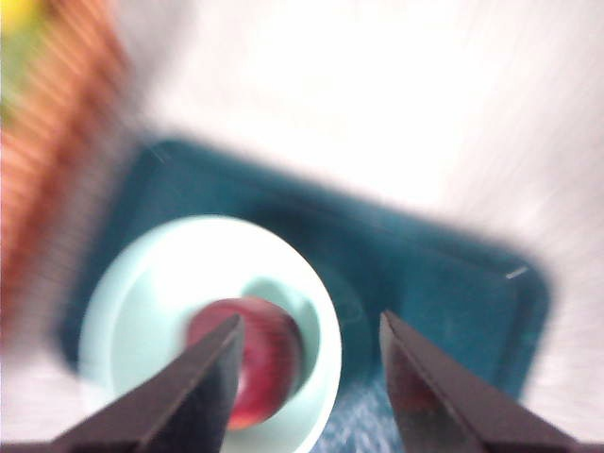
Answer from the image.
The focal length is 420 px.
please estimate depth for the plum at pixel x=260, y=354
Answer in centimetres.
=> 19.5 centimetres
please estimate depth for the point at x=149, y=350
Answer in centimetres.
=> 22.8 centimetres
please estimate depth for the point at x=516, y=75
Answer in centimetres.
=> 23.8 centimetres
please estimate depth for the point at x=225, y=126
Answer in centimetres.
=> 27.4 centimetres
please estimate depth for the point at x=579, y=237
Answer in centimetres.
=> 21.6 centimetres
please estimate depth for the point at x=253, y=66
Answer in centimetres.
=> 27.7 centimetres
